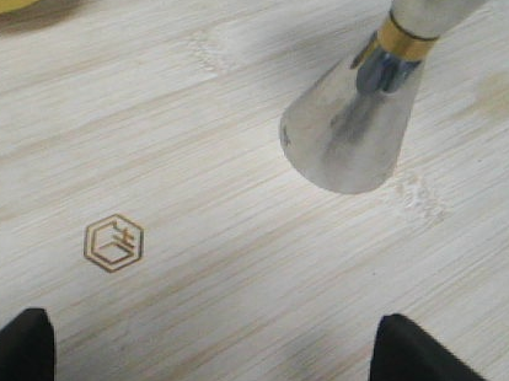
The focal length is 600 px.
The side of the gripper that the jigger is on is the right.
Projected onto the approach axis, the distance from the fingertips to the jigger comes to 7.9 cm.
